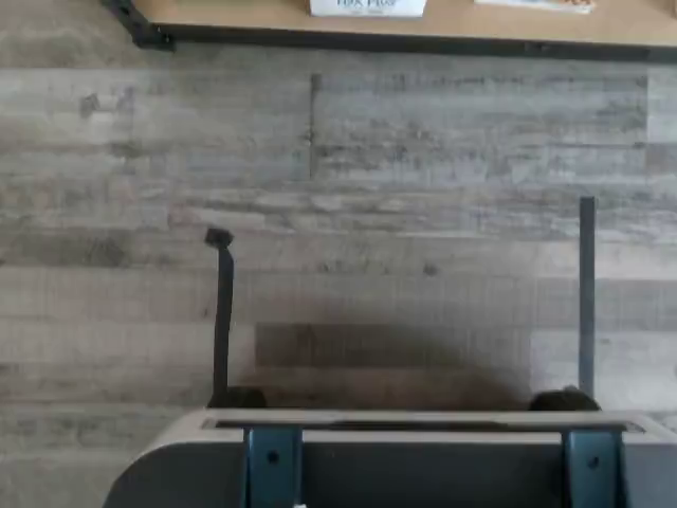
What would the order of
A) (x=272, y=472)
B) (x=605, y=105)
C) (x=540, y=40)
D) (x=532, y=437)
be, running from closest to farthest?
1. (x=272, y=472)
2. (x=532, y=437)
3. (x=540, y=40)
4. (x=605, y=105)

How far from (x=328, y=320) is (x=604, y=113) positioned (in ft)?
1.431

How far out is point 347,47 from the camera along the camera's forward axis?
31.24 inches

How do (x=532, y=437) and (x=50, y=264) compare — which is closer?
(x=532, y=437)

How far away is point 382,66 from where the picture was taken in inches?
31.79

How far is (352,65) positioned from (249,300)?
32.6cm

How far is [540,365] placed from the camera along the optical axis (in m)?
0.822

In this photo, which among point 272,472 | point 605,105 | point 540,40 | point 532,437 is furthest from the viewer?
point 605,105

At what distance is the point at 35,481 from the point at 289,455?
0.530 meters

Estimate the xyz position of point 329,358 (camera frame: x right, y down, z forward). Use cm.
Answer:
(-2.3, 12.0, 82.5)

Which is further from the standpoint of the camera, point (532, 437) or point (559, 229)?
point (559, 229)

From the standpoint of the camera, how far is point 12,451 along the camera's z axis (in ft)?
2.726

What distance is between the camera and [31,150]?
816mm

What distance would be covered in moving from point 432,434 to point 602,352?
0.402m

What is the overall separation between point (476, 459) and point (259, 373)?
0.396 metres

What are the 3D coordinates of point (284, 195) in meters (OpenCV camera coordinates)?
(-0.081, -0.090, 0.813)

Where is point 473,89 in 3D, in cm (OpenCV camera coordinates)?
(15.9, -22.2, 80.8)

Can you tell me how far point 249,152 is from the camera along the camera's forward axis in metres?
0.812

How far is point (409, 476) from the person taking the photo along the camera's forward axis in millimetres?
495

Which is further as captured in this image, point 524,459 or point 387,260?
point 387,260

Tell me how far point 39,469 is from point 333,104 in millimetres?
604

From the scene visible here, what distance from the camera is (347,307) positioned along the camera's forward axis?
2.691 ft

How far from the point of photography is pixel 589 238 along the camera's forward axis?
0.815 meters
